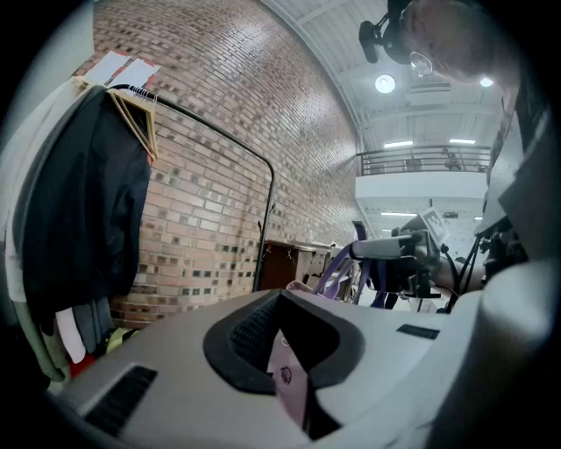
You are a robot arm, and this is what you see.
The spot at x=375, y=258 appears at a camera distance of 175mm.
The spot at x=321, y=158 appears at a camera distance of 1829mm.
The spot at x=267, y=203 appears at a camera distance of 828mm.
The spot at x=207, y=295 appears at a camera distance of 768mm.
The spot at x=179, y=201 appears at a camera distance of 634mm.
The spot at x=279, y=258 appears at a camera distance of 932mm.
